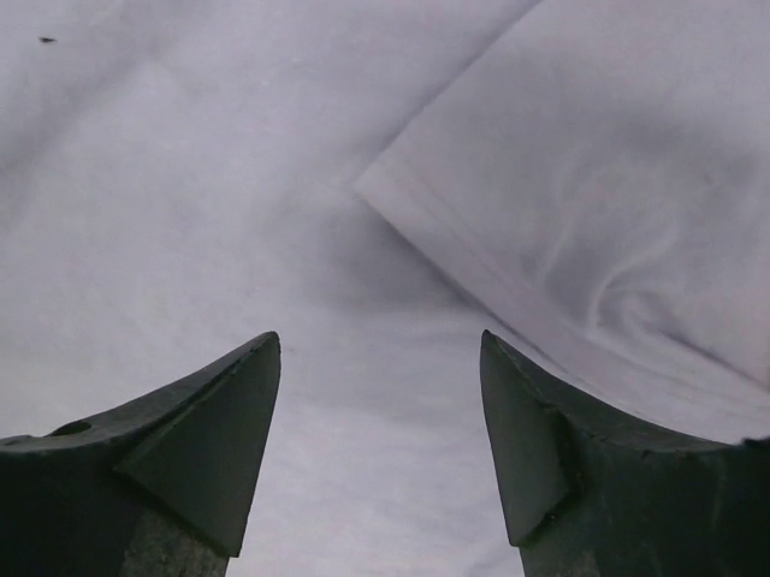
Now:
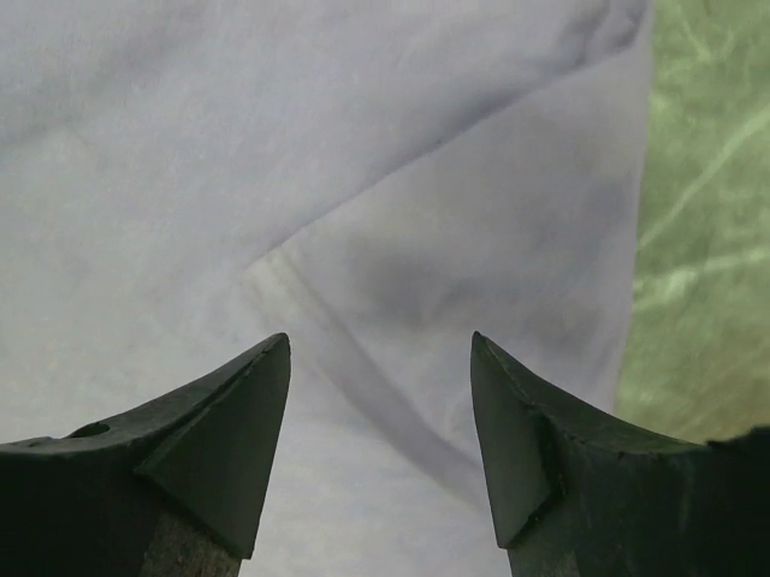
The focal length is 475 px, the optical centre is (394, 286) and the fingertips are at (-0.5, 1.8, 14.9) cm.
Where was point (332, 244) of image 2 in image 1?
[447, 133]
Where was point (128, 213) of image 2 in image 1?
[227, 141]
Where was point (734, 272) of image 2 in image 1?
out of view
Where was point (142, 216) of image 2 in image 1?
[242, 141]
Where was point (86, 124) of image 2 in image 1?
[172, 48]
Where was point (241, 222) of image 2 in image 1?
[345, 129]
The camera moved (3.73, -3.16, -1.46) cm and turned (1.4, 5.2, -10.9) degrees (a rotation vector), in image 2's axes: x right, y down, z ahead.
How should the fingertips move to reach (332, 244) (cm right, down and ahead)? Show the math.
Match in image 1: (447, 133)
Lens distortion: small
Corrected for the turn = (447, 133) rotated by (-1.4, -5.2, 10.9) degrees = (430, 155)
Disparity in x = 430 - 332 = 98 px
Pixels from centre = 430 - 394 = 36 px
Depth = (focal length · move right - pixels from centre · move ahead) / disparity = (475 · 3.73 - 36 · (-1.46)) / 98 = (1771.75 - (-52.56)) / 98 = 1824.31 / 98 = 18.6 cm
Right of the camera = (x - centre x) · depth / focal length = (332 - 394) · 18.6 / 475 = -2.4 cm
Down from the camera = (y - centre y) · depth / focal length = (244 - 286) · 18.6 / 475 = -1.6 cm
Offset = (right, down, depth) - fingertips = (-2.4, -1.6, 18.6) - (-0.5, 1.8, 14.9) = (-1.9, -3.4, 3.7) cm
Between the fingers? no
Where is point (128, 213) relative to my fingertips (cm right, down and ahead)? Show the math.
Match in image 1: (227, 141)
Lens distortion: small
Corrected for the turn = (227, 141) rotated by (-1.4, -5.2, 10.9) degrees = (209, 115)
Disparity in y = 115 - 213 = -98 px
Pixels from centre = 115 - 286 = -171 px
Depth = (focal length · move down - pixels from centre · move ahead) / disparity = (475 · (-3.16) - (-171) · (-1.46)) / (-98) = (-1501 - 249.66) / (-98) = -1750.66 / (-98) = 17.9 cm
Right of the camera ≈ -10.2 cm
Down from the camera ≈ -2.8 cm
Offset = (right, down, depth) - fingertips = (-10.2, -2.8, 17.9) - (-0.5, 1.8, 14.9) = (-9.7, -4.6, 3.0) cm
Between the fingers? no
